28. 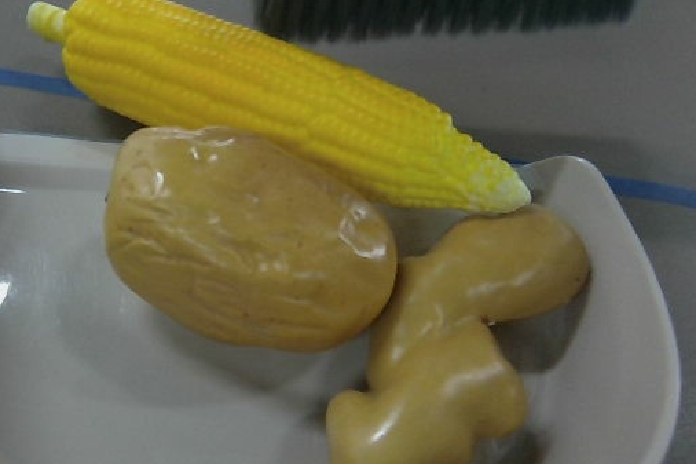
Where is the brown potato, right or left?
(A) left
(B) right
A
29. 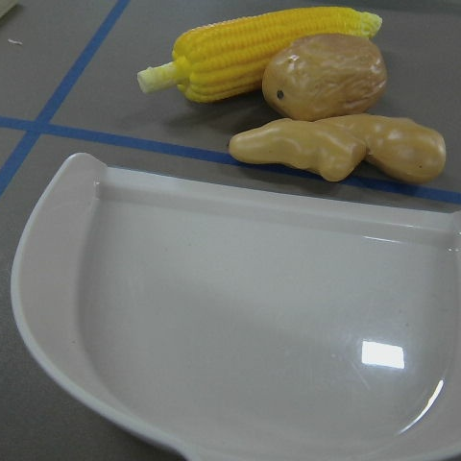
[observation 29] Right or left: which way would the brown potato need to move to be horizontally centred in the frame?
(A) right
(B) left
B
